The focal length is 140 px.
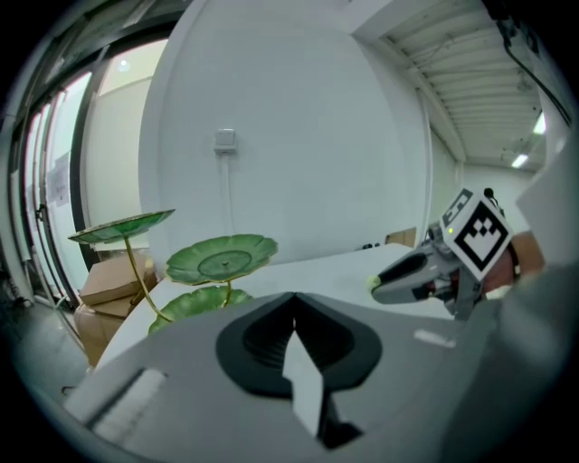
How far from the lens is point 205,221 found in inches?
19.58

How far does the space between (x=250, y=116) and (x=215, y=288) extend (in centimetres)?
64.0

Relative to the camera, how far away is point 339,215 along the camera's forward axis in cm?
71.5

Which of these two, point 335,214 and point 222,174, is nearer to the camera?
point 222,174

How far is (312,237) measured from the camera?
2.227ft

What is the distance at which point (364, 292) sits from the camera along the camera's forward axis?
0.349m

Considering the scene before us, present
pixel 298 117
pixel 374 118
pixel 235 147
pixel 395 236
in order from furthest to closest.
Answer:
1. pixel 395 236
2. pixel 374 118
3. pixel 298 117
4. pixel 235 147

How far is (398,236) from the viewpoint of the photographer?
0.998 m

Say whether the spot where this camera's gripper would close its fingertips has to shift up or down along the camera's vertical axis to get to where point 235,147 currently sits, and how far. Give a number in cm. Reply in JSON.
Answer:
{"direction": "up", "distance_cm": 34.9}

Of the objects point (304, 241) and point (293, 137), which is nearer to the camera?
point (293, 137)

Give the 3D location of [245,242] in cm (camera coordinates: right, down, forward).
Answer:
(-10.2, 4.0, 30.4)

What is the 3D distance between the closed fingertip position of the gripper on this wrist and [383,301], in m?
0.136

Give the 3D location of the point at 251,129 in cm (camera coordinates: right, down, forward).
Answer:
(-16.0, -39.2, 48.0)

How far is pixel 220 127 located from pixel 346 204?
710 mm

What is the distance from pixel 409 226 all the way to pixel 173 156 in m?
1.747

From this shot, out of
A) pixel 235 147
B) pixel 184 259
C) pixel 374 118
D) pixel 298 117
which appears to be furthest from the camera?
pixel 374 118

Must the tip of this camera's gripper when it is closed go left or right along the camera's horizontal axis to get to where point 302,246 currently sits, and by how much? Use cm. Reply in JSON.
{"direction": "right", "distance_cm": 5.4}

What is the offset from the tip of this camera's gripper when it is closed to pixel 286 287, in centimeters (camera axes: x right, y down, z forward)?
(-2.0, 13.9, 29.1)

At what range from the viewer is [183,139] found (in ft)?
1.294

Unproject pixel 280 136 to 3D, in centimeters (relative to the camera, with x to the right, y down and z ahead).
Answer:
(-4.4, -38.4, 52.5)

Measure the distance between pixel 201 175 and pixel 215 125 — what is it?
0.213 metres

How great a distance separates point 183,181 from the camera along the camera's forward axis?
0.433 metres

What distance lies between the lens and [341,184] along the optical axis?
0.680 metres

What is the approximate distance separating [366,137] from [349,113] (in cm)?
17.6

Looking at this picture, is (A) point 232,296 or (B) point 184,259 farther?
(A) point 232,296

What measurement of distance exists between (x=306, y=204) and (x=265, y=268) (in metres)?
0.336

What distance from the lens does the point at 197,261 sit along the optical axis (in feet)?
0.744
